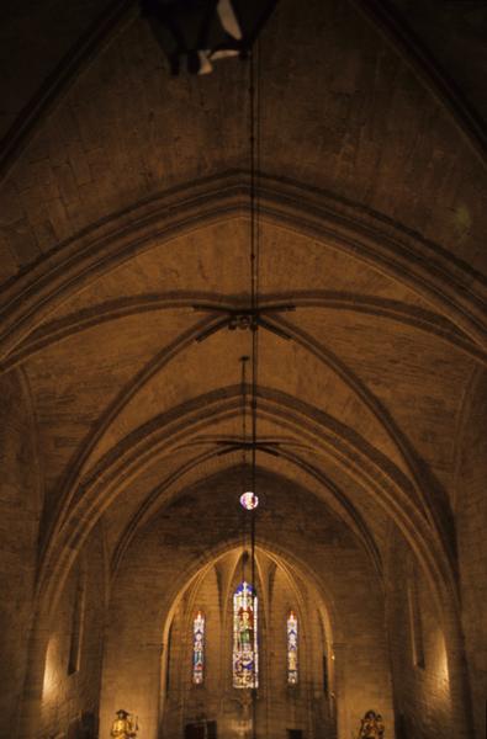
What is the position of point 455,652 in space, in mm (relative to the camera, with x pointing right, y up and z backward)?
(3841, -5125, -12180)

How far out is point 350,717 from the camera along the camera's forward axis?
18297mm

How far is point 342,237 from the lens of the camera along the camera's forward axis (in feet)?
27.1

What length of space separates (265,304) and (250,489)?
33.3 feet

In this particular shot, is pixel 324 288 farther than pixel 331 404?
No

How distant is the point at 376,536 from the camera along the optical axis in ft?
60.8

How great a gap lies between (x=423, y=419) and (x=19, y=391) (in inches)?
284

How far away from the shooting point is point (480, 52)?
6.11 m

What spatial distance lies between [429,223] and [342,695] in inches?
593

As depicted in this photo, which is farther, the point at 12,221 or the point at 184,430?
the point at 184,430

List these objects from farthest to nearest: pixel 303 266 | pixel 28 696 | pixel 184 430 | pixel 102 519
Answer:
pixel 102 519 > pixel 184 430 > pixel 28 696 > pixel 303 266

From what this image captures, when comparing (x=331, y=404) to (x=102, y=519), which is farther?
(x=102, y=519)

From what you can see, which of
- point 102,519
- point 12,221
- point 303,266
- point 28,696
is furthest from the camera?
point 102,519

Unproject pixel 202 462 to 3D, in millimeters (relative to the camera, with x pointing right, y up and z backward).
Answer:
(-1112, -2544, -18375)

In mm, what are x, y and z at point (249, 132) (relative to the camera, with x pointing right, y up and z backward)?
(71, 2739, -7762)

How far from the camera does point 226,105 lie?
7.38 metres

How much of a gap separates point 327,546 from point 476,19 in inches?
631

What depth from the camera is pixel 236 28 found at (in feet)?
12.7

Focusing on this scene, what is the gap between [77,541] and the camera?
13586 millimetres

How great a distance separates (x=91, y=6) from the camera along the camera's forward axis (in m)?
5.90

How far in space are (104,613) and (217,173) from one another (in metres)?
14.2

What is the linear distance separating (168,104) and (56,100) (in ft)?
4.09

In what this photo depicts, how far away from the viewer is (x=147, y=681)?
18.7m
